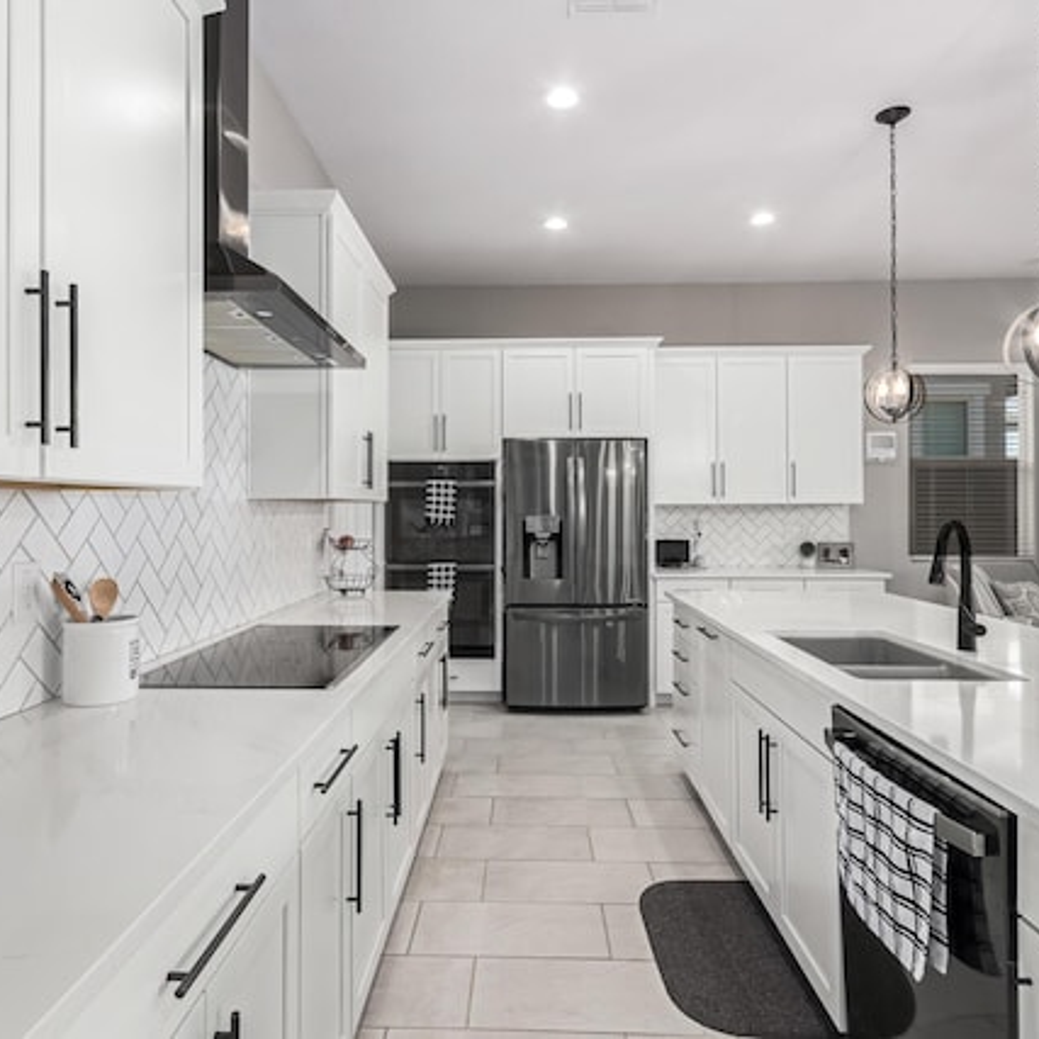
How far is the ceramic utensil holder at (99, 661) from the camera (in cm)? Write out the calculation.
Opposite edges: (99, 620), (99, 706)
True size ≈ 17.2 cm
Apparent size = 706 − 620 = 86 px
Focal length ≈ 790 px
Distance = focal length × true size / apparent size = 790 × 17.2 / 86 = 158.0 cm
